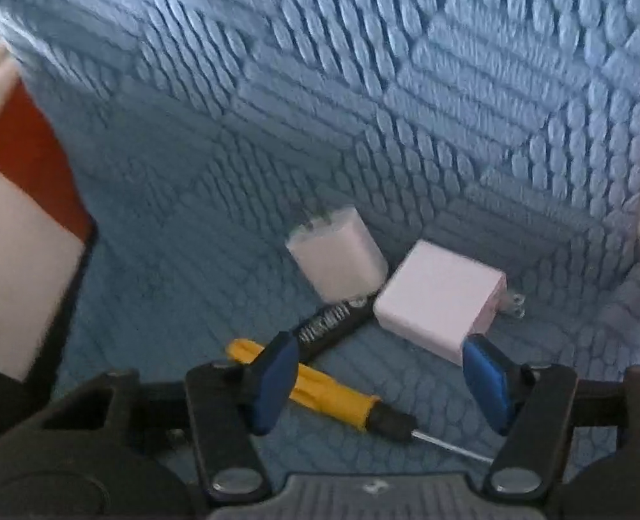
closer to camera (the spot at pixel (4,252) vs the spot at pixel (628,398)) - The spot at pixel (628,398)
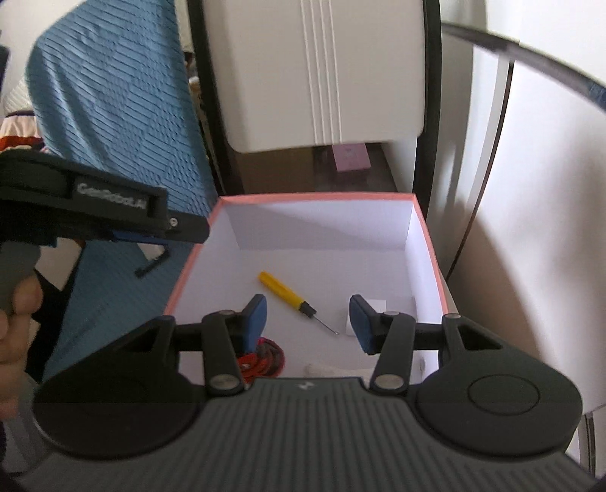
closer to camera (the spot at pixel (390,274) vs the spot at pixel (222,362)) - The spot at pixel (222,362)
